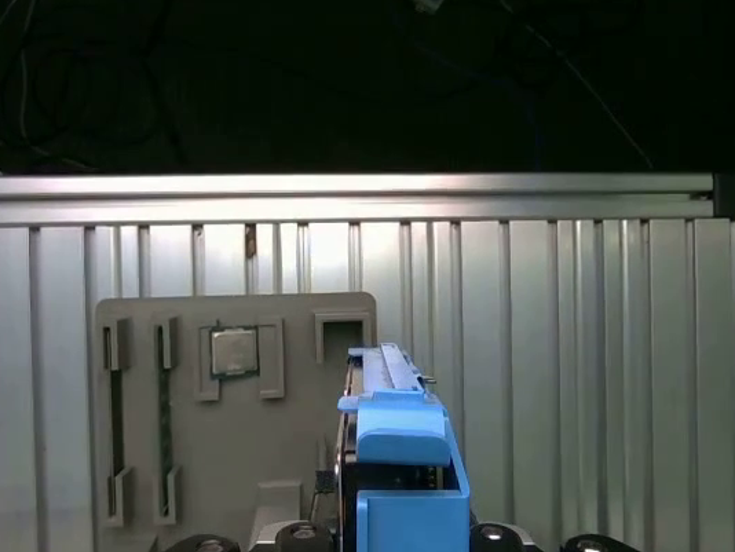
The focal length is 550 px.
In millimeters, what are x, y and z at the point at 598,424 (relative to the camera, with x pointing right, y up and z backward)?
(188, -122, -443)

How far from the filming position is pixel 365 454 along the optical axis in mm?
111

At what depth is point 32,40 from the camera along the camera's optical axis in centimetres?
119.4

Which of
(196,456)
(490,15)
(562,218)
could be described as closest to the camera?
(196,456)

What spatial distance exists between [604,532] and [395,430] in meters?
0.420

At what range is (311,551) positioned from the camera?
102 millimetres

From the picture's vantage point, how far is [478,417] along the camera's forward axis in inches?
17.04

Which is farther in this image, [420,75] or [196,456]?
[420,75]

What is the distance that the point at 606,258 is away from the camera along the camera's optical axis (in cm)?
44.6

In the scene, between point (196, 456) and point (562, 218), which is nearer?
point (196, 456)

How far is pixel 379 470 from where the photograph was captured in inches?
4.50

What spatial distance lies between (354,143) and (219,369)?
95.8 cm

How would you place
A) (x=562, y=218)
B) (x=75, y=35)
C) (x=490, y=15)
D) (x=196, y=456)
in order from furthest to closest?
(x=490, y=15) > (x=75, y=35) > (x=562, y=218) > (x=196, y=456)

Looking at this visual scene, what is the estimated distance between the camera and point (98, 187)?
40.3cm

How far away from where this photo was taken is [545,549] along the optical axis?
43.6 cm

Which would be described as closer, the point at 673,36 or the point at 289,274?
the point at 289,274

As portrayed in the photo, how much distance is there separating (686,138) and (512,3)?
1.797 ft

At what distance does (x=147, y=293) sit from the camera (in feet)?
1.336

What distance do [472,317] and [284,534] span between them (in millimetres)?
341

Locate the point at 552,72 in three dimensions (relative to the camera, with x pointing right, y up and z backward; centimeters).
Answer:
(44.8, 49.4, -132.7)

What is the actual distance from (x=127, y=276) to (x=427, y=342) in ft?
0.771

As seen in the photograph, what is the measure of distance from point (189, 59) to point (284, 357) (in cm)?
105.0

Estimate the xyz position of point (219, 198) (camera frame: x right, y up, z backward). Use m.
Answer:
(-0.113, 0.059, -0.414)
